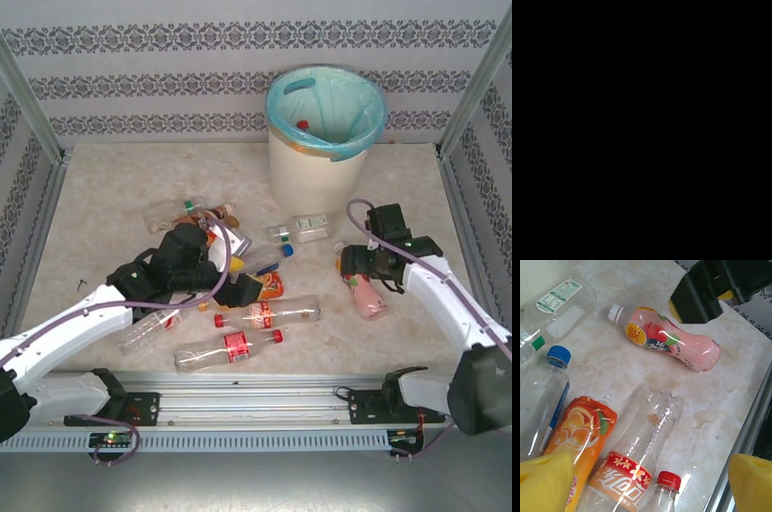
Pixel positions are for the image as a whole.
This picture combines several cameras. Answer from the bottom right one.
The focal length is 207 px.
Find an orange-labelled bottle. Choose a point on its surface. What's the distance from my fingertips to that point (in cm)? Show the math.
Where the fingertips would meet: at (651, 463), depth ≈ 9.4 cm
Orange-labelled bottle: at (585, 428), depth ≈ 22.9 cm
Forward = object depth - fingertip depth = 22.9 - 9.4 = 13.5 cm
Right of the fingertips ≈ -7.2 cm
Down from the fingertips ≈ 1.1 cm
Straight-line distance = √(forward² + right² + down²) = √(13.5² + (-7.2)² + 1.1²) = 15.3 cm
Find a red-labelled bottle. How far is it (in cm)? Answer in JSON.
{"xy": [643, 433], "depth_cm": 26.5}
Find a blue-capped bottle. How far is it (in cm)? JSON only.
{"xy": [527, 407], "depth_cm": 24.4}
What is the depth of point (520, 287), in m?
0.304
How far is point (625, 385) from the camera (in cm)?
34.4
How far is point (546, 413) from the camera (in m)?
0.250
